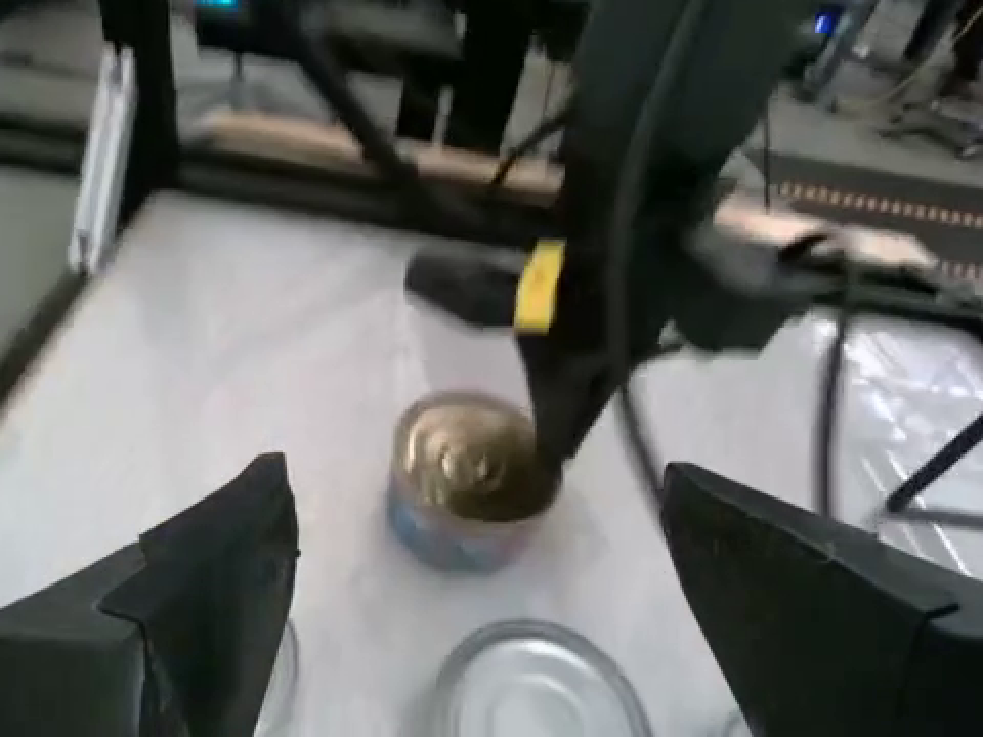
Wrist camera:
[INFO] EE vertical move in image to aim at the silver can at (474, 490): Down
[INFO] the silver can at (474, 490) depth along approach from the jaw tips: 18.6 centimetres
